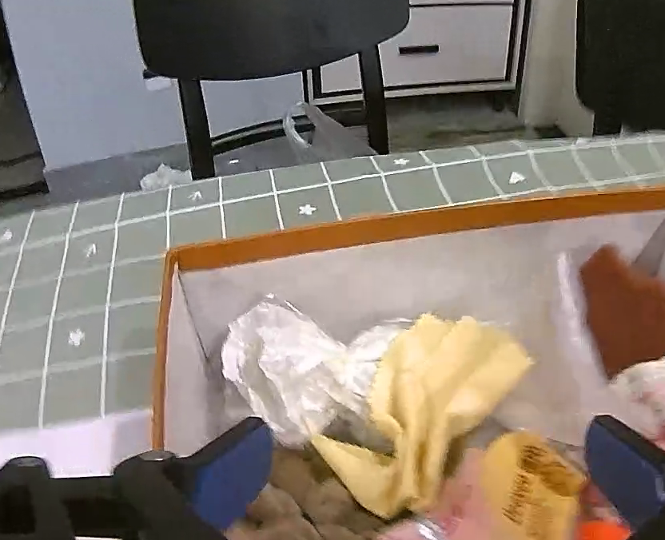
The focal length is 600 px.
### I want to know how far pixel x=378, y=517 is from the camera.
About 230mm

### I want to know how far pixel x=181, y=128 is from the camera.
About 1911mm

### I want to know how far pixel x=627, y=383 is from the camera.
About 254mm

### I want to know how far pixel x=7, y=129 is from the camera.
About 2401mm

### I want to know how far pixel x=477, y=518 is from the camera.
About 202mm

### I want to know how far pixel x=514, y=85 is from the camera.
About 2036mm

